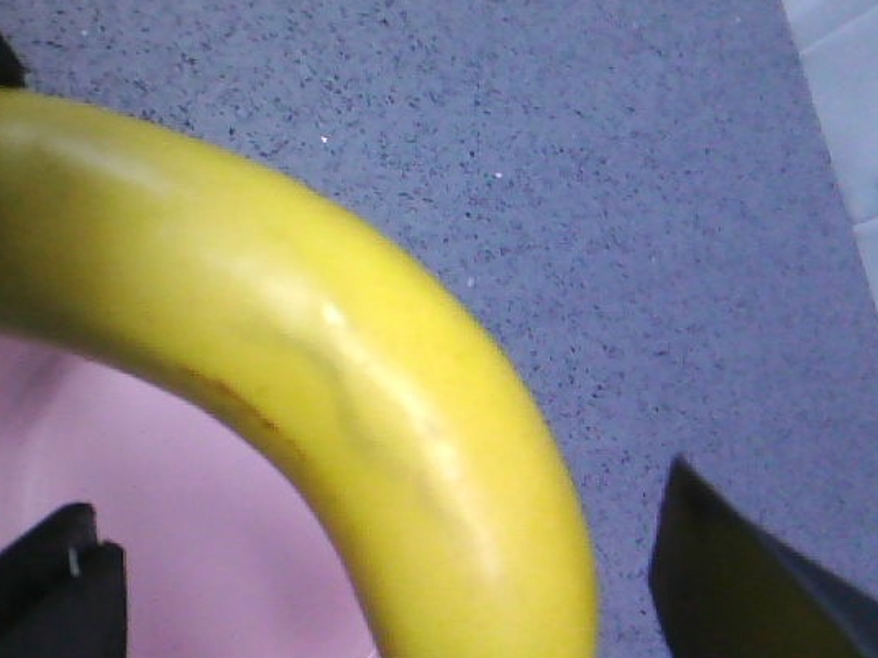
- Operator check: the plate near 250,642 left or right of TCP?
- left
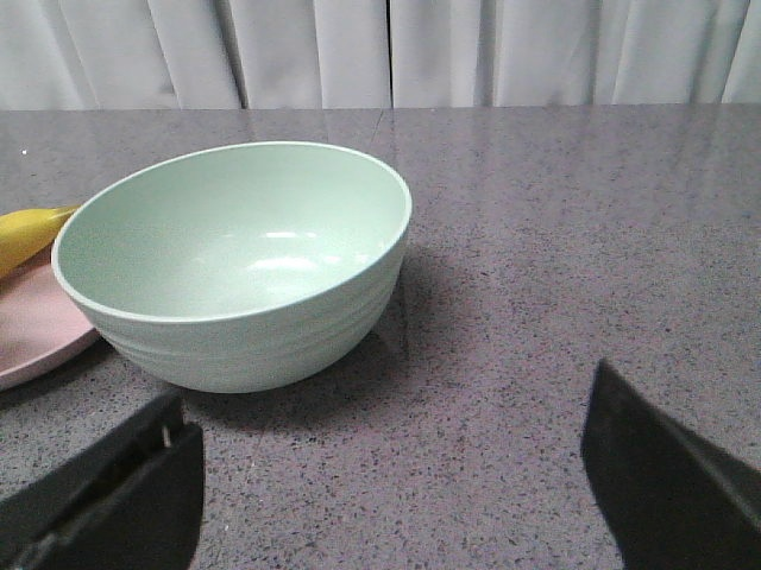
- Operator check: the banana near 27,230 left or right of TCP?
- left
